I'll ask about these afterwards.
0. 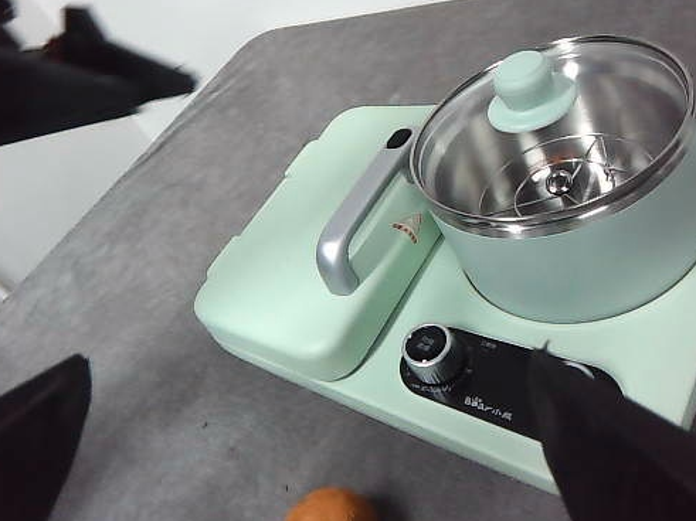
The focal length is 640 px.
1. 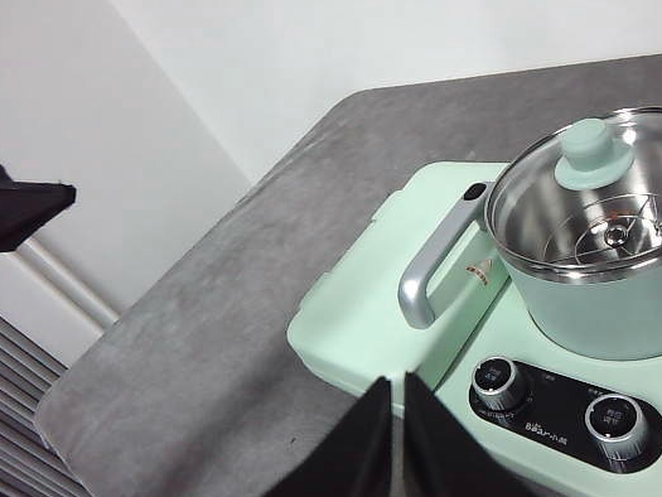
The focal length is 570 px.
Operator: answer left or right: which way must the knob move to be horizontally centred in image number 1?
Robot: Left
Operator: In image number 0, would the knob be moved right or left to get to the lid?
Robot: Right
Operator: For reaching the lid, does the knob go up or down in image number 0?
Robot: Up
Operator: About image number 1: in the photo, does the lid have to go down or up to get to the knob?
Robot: Down
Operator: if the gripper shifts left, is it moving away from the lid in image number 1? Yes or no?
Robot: Yes
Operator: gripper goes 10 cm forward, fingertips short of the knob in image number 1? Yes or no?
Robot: Yes
